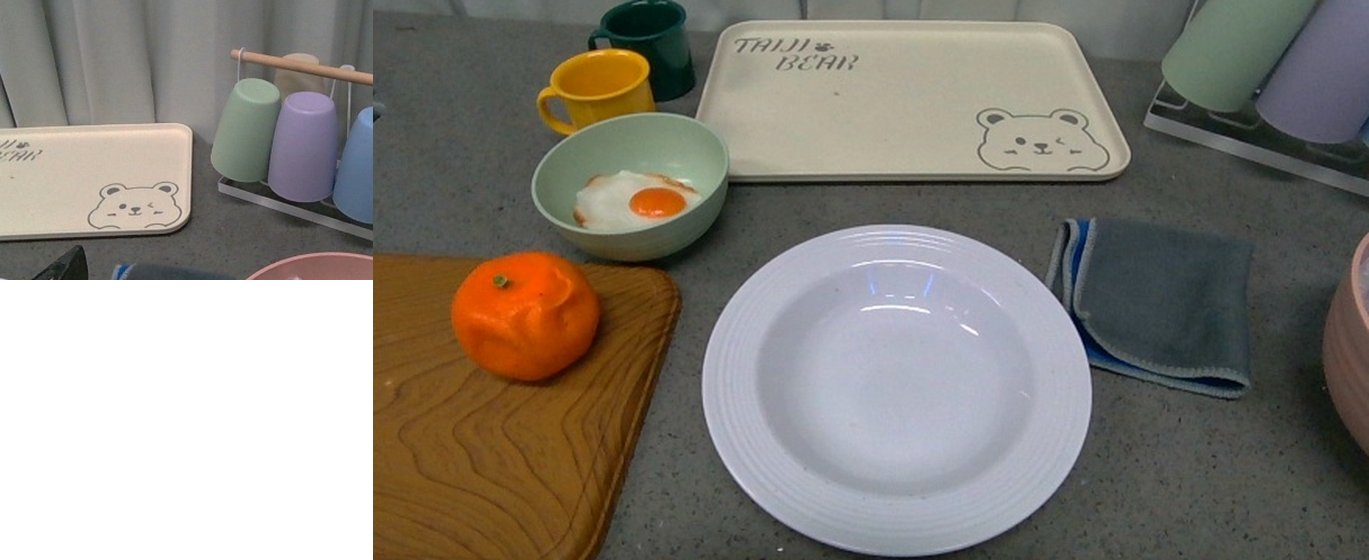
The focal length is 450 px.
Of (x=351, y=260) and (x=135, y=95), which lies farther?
(x=135, y=95)

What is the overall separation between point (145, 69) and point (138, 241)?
0.29 metres

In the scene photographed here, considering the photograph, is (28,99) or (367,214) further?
(28,99)

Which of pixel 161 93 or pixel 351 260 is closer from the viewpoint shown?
pixel 351 260

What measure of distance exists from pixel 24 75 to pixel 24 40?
0.06 meters

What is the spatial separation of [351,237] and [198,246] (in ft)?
0.59

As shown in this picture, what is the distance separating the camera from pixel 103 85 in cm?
71.2

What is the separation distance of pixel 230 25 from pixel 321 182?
27.4 cm

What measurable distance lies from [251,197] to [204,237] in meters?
0.09

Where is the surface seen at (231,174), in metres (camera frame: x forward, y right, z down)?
(0.532, 0.054, 0.041)

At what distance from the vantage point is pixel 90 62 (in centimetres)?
68.6

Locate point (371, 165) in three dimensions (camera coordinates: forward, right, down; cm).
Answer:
(42.4, 18.1, 2.5)

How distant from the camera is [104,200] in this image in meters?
0.60

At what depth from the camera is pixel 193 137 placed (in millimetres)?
740

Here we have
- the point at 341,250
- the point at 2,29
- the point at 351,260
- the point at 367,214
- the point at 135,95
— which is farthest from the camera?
the point at 135,95

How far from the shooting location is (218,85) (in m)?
0.68

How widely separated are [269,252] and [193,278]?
0.10m

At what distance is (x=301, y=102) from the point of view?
46.3 cm

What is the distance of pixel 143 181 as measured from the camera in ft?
2.08

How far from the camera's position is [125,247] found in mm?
522

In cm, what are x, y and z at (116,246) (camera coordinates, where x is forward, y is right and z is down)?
(52.3, -8.0, 12.3)

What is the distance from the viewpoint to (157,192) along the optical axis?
1.992 ft

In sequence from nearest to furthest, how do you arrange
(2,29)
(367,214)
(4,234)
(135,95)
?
(367,214), (4,234), (2,29), (135,95)
